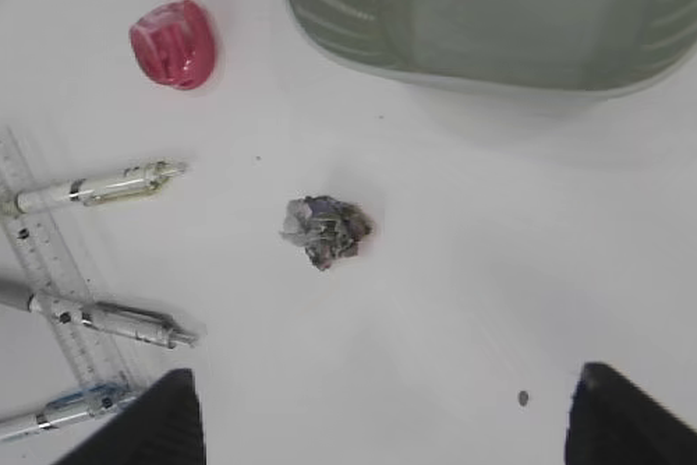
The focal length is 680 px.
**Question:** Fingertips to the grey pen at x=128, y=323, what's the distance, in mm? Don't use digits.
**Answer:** two hundred seventy-five millimetres

